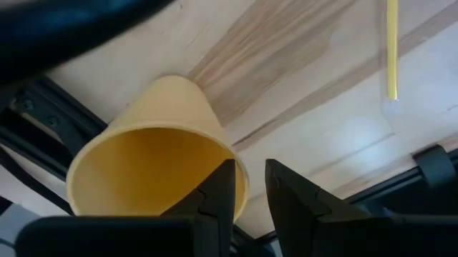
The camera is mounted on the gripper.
1. left or right: which way should the yellow cup located at (x=142, y=165) move to be centred horizontally in the shot?
right
2. To line up with the yellow stick located at (x=393, y=79), should the gripper sidestep left or right?
right
3. Should the gripper move down or up in the image if it needs to close in on the yellow stick located at (x=393, y=79)?
up
